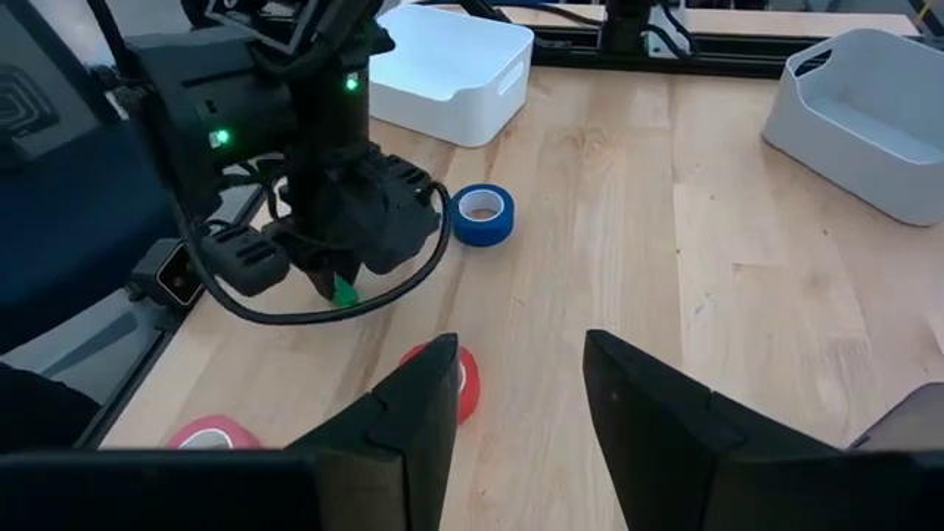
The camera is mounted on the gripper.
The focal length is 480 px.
| depth at the blue roll located at (480, 230) | 17.2 inches |
| side shift to align with the blue roll located at (480, 230) | Left 0.2 inches |
